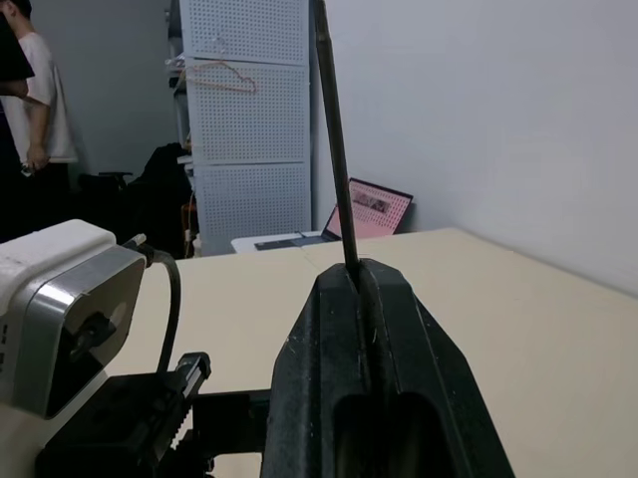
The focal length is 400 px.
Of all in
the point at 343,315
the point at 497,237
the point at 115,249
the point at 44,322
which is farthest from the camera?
the point at 497,237

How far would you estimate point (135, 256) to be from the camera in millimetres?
128

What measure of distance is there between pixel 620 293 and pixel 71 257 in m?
0.721

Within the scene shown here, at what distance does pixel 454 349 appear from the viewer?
67mm

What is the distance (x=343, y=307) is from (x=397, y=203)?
1.026 m

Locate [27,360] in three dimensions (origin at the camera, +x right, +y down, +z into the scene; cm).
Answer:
(-7.4, 3.1, 10.0)

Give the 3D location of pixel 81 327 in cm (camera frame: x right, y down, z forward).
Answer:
(-6.5, 2.4, 10.8)

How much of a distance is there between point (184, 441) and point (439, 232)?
806 mm

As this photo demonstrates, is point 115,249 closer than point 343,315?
No

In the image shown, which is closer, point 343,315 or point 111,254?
point 343,315

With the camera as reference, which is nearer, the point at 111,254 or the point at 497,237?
the point at 111,254

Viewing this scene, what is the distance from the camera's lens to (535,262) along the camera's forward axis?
710 mm

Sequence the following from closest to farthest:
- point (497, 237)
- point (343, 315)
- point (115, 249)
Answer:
1. point (343, 315)
2. point (115, 249)
3. point (497, 237)

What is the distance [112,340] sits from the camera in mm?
128

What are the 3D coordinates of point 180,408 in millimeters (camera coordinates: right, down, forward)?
(-49, 63, 144)

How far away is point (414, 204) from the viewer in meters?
1.046

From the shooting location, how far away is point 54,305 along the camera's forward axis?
0.099 m

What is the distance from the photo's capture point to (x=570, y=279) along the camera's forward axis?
0.635 meters

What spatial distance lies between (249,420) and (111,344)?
2.52 inches

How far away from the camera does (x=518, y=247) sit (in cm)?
76.5

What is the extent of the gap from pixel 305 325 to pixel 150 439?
87 mm

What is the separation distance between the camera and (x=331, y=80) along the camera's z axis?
0.083 meters

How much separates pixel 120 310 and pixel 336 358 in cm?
9.2
